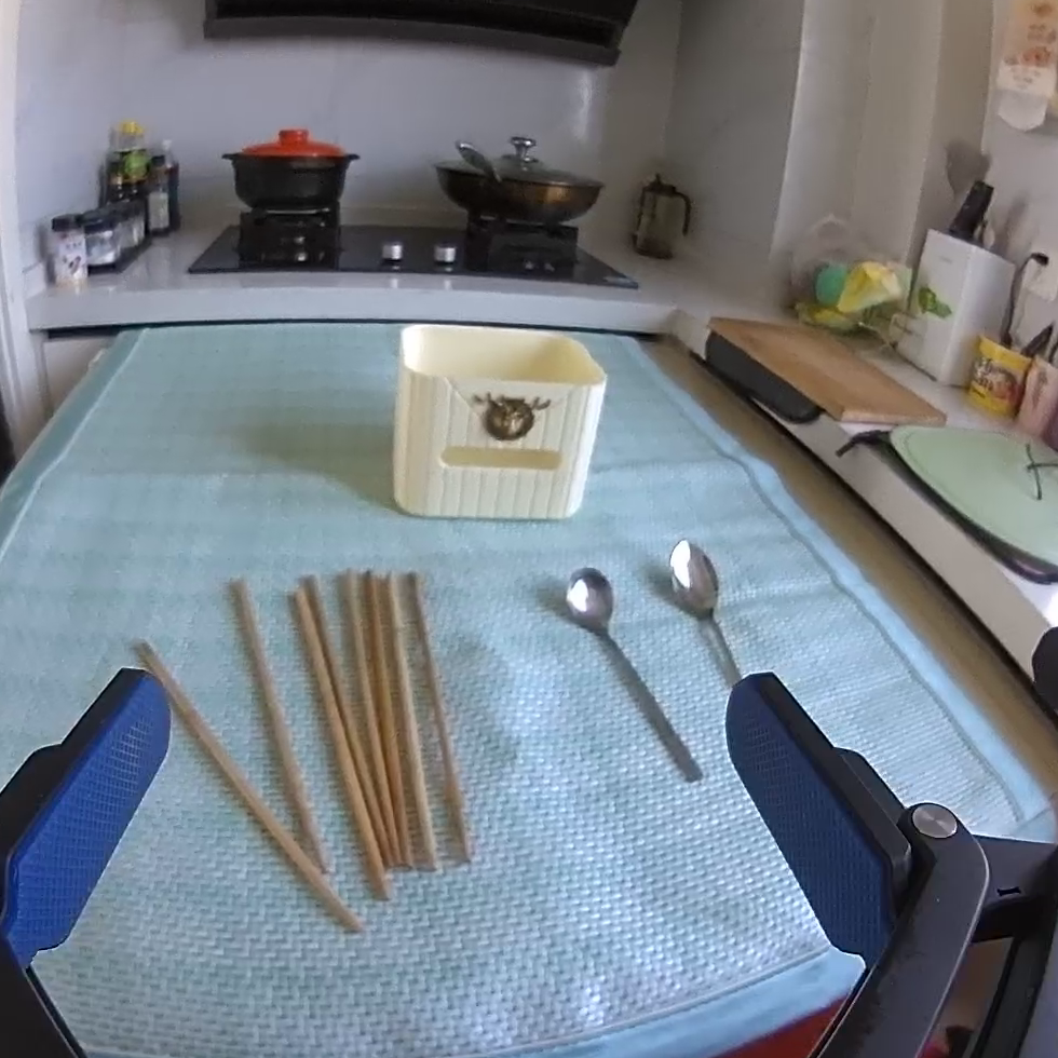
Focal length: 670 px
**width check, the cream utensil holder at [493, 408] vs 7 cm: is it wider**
Yes.

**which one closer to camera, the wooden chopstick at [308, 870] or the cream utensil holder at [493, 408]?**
The wooden chopstick is closer.

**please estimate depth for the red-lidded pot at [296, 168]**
The camera is 1.030 m from the red-lidded pot at [296, 168].

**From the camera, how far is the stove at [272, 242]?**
I'd say 1.085 m.

